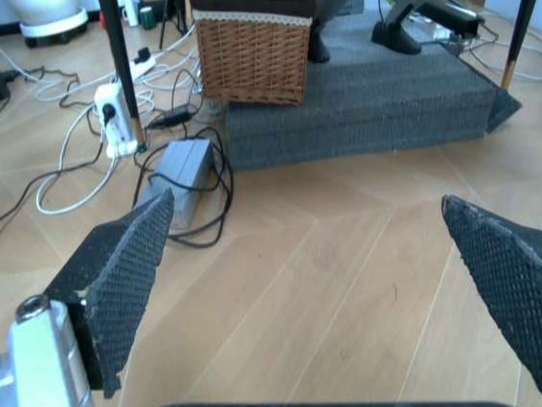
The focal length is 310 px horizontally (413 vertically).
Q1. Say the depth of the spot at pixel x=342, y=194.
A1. 82.1 centimetres

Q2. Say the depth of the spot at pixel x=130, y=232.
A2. 9.1 centimetres

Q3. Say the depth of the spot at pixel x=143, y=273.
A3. 9.7 centimetres

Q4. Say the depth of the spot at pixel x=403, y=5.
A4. 104.1 centimetres

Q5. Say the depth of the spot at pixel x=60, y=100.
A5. 139.3 centimetres

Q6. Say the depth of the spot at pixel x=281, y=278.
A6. 67.1 centimetres

